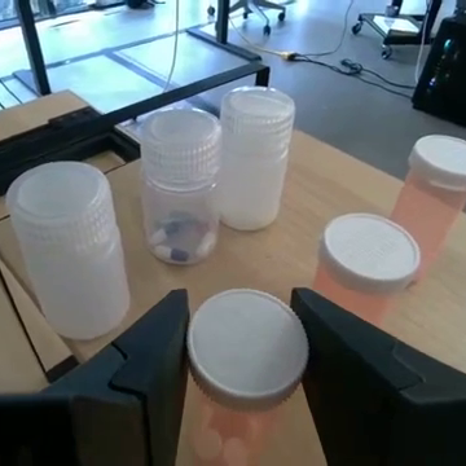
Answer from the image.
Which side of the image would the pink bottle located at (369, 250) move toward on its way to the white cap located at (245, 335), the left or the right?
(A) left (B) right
(A)
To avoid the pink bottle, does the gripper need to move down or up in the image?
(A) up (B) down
(B)
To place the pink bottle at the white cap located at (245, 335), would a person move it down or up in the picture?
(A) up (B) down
(B)
